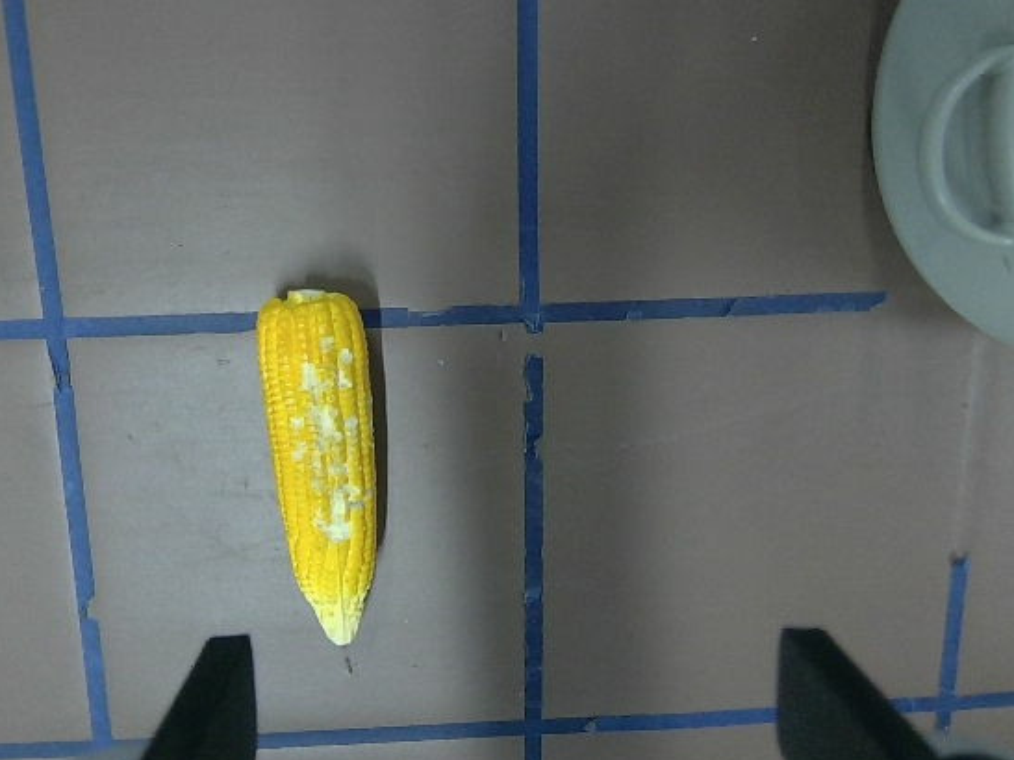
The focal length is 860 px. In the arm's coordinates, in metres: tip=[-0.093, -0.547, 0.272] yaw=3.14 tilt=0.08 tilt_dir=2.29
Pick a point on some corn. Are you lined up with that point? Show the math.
Corn: pixel (312, 342)
Spot straight below the gripper: (441, 362)
Error right in the picture ≈ -0.060 m
Error up in the picture ≈ 0.021 m
Picture right, in the arm's axes = (cos(yaw), sin(yaw)) = (cos(3.14), sin(3.14)) = (-1.000, 0.002)
Picture up, in the arm's axes = (-sin(yaw), cos(yaw)) = (-0.002, -1.000)
Move = error right × picture right + error up × picture up = -0.060 × (-1.000, 0.002) + 0.021 × (-0.002, -1.000) = (0.060, -0.021) m
Target = tip + move = (-0.093, -0.547) + (0.060, -0.021) = (-0.033, -0.568) m
Distance to move = √(0.060² + (-0.021)²) = 0.064 m
Lined up (within 0.02 m)? 0.064 ≥ 0.02, so no
